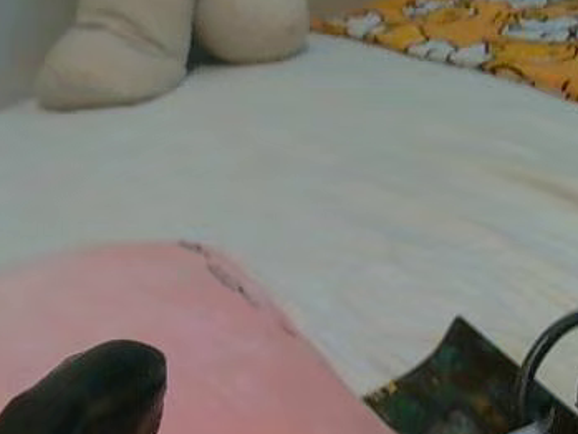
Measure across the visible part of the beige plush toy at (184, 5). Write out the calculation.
True size ≈ 36.7 cm
Endpoints: (78, 5), (305, 5)
Size in pixels = 305 - 78 = 227 px
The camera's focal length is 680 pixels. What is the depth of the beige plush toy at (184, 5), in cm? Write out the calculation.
Distance = focal length × true size / size in pixels = 680 × 36.7 / 227 = 109.9 cm
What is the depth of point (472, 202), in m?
0.66
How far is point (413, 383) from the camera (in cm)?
43.3
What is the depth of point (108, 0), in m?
1.03
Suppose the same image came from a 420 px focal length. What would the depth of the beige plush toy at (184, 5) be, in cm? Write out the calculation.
Distance = focal length × true size / size in pixels = 420 × 36.7 / 227 = 67.9 cm
